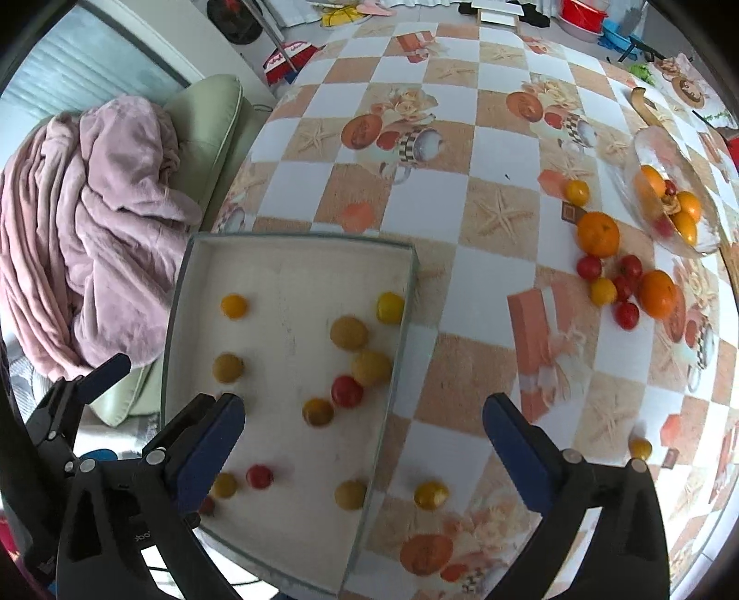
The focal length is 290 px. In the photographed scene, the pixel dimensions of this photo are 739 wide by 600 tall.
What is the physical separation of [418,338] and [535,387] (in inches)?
3.68

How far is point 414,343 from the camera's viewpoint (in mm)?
200

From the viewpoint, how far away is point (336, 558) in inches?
7.32

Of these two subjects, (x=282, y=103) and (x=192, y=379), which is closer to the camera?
(x=192, y=379)

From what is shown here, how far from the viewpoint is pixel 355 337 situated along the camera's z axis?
7.49 inches

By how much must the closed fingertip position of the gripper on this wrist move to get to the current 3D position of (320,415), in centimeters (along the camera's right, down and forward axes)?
(-3.0, 3.4, 6.0)

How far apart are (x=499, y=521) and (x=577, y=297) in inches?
7.10

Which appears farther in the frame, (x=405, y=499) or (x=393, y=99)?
(x=393, y=99)

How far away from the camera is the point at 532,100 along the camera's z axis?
194 millimetres

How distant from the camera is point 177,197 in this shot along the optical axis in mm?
418

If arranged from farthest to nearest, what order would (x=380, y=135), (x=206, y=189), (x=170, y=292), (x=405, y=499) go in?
(x=206, y=189), (x=170, y=292), (x=380, y=135), (x=405, y=499)

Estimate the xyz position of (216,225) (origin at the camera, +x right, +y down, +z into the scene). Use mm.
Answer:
(-159, -98, 271)

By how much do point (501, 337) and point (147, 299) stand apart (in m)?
0.57

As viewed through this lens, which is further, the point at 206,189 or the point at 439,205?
the point at 206,189

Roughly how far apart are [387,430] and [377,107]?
30.7 cm

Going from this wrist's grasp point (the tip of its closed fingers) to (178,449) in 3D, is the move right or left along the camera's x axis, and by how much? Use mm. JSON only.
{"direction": "left", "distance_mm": 58}

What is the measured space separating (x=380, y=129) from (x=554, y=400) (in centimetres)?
28.2

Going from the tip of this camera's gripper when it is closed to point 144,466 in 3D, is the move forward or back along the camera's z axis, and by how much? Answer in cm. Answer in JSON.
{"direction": "back", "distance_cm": 7.3}

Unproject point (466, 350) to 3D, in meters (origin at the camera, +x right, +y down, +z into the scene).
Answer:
(0.072, 0.024, 0.188)

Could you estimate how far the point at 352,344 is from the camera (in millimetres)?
192

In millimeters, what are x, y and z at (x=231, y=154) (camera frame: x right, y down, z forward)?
(-340, -416, 594)

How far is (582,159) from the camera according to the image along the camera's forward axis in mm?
174

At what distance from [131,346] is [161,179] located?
1.210 ft

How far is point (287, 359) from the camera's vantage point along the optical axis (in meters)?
0.22

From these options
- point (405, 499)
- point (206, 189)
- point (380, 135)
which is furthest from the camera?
point (206, 189)

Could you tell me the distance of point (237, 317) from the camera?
9.00 inches

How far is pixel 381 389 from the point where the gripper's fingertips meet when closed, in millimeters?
72
